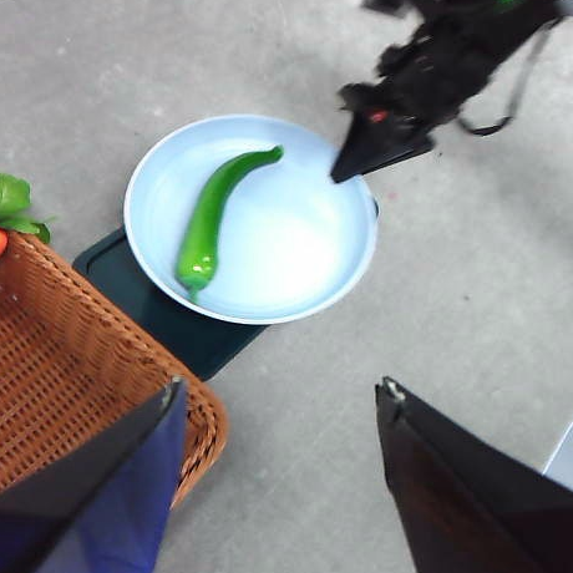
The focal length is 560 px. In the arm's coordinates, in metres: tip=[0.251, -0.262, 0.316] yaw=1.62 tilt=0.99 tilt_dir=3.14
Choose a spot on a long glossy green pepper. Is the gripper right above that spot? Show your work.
Long glossy green pepper: at (213, 219)
Going straight down, the gripper lands: below the picture
Offset right in the picture ≈ -0.041 m
Offset up in the picture ≈ 0.280 m
Picture right, in the arm's axes = (cos(yaw), sin(yaw)) = (cos(1.62), sin(1.62)) = (-0.049, 0.999)
Picture up, in the arm's axes = (-sin(yaw), cos(yaw)) = (-0.999, -0.049)
Move = offset right * picture right + offset up * picture up = -0.041 * (-0.049, 0.999) + 0.280 * (-0.999, -0.049) = (-0.278, -0.055) m
New position = tip + move = (0.251, -0.262) + (-0.278, -0.055) = (-0.027, -0.317) m
Distance to move = sqrt((-0.278)^2 + (-0.055)^2) = 0.283 m
Lined up (within 0.02 m)? 0.283 >= 0.02, so no
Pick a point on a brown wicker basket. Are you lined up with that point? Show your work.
Brown wicker basket: at (26, 396)
Going straight down, the gripper lands: below the picture
Offset right in the picture ≈ -0.168 m
Offset up in the picture ≈ 0.125 m
Picture right, in the arm's axes = (cos(yaw), sin(yaw)) = (cos(1.62), sin(1.62)) = (-0.049, 0.999)
Picture up, in the arm's axes = (-sin(yaw), cos(yaw)) = (-0.999, -0.049)
Move = offset right * picture right + offset up * picture up = -0.168 * (-0.049, 0.999) + 0.125 * (-0.999, -0.049) = (-0.117, -0.174) m
New position = tip + move = (0.251, -0.262) + (-0.117, -0.174) = (0.134, -0.436) m
Distance to move = sqrt((-0.117)^2 + (-0.174)^2) = 0.210 m
Lined up (within 0.02 m)? 0.210 >= 0.02, so no
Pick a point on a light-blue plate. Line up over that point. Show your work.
Light-blue plate: at (305, 250)
Going straight down, the gripper lands: below the picture
Offset right in the picture ≈ 0.043 m
Offset up in the picture ≈ 0.277 m
Picture right, in the arm's axes = (cos(yaw), sin(yaw)) = (cos(1.62), sin(1.62)) = (-0.049, 0.999)
Picture up, in the arm's axes = (-sin(yaw), cos(yaw)) = (-0.999, -0.049)
Move = offset right * picture right + offset up * picture up = 0.043 * (-0.049, 0.999) + 0.277 * (-0.999, -0.049) = (-0.279, 0.029) m
New position = tip + move = (0.251, -0.262) + (-0.279, 0.029) = (-0.028, -0.233) m
Distance to move = sqrt((-0.279)^2 + 0.029^2) = 0.281 m
Lined up to begin with (within 0.02 m)? 0.281 >= 0.02, so no
